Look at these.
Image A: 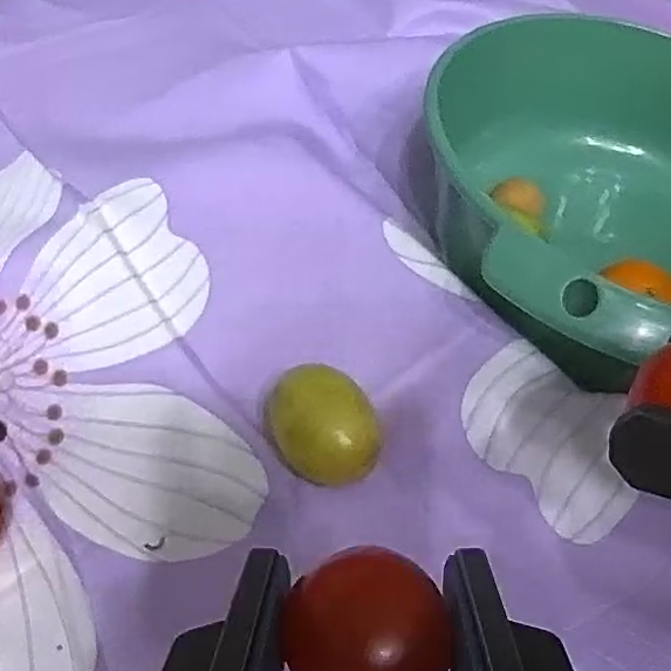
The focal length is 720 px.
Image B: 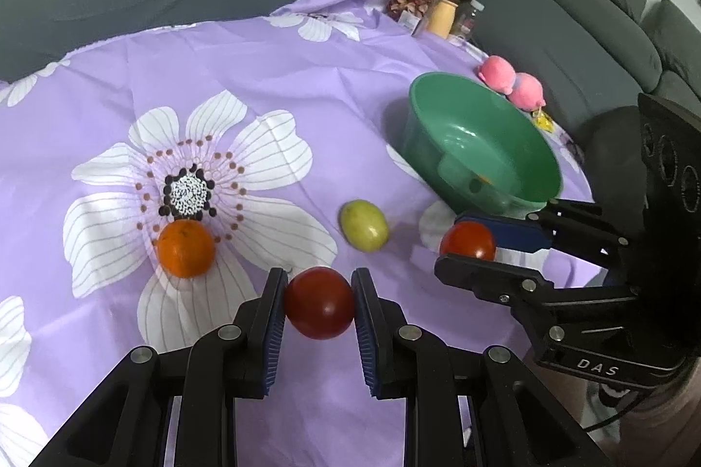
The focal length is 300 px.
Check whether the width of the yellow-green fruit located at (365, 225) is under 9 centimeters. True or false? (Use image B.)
true

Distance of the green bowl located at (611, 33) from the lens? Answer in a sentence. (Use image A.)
Along the camera's viewing axis, the green bowl located at (611, 33) is 32.2 centimeters out.

